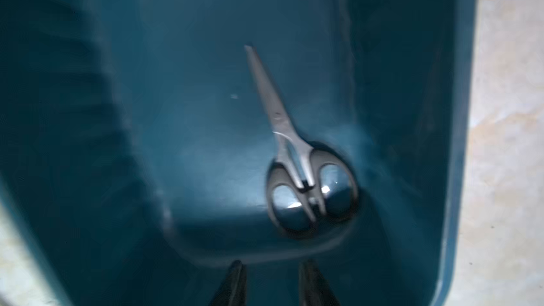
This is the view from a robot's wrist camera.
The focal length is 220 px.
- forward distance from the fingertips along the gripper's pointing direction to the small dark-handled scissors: 5.7 cm
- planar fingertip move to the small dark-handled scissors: right: 1.4 cm / up: 1.1 cm
